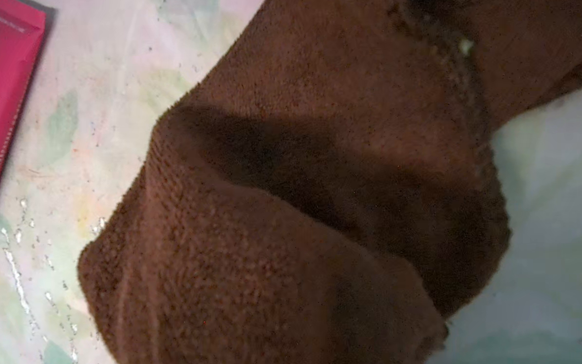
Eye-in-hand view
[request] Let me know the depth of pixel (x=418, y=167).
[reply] 10.4 cm
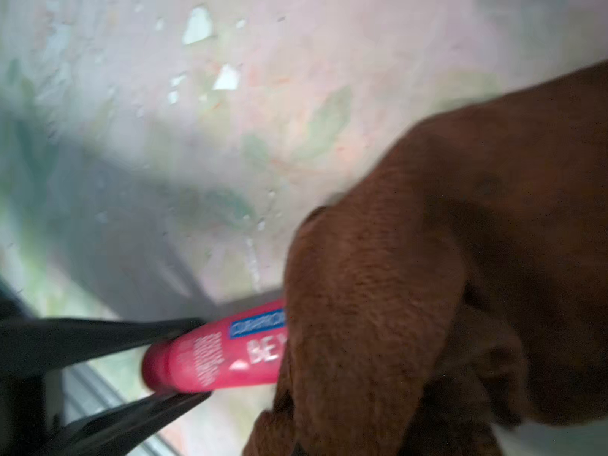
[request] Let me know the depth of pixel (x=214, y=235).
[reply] 15.5 cm
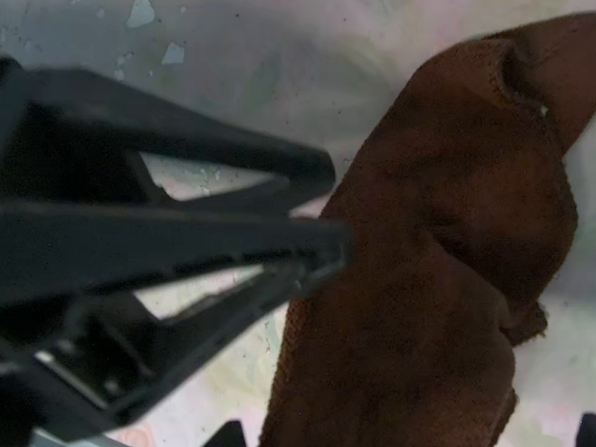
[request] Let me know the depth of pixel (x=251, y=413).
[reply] 24.9 cm
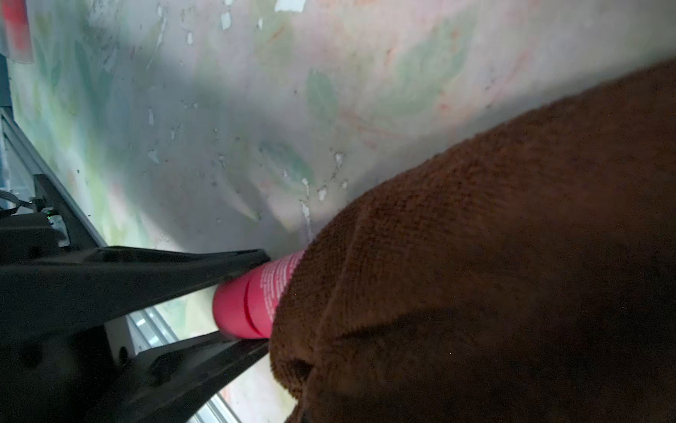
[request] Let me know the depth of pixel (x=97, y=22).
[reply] 19.5 cm
